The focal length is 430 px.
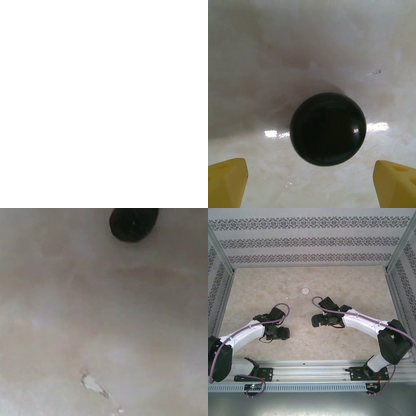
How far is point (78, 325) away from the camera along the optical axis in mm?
164

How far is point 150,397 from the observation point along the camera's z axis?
0.163 meters

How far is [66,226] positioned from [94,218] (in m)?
0.011

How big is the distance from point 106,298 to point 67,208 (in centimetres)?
3.7

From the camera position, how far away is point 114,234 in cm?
15.4

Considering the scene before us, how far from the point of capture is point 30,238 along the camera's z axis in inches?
6.45

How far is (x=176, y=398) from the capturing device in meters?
0.162

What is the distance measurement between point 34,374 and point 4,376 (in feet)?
0.040

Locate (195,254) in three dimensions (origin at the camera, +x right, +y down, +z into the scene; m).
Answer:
(0.033, -0.021, 0.155)

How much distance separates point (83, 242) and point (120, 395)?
0.060m

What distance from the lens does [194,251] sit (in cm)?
15.5

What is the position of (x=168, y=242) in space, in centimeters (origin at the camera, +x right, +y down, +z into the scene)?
(2.4, -2.6, 15.6)

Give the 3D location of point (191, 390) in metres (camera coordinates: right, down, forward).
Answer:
(0.032, 0.029, 0.161)

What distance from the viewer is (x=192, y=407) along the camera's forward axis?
16.1 cm

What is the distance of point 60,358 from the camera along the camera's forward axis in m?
0.167

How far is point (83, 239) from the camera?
161mm
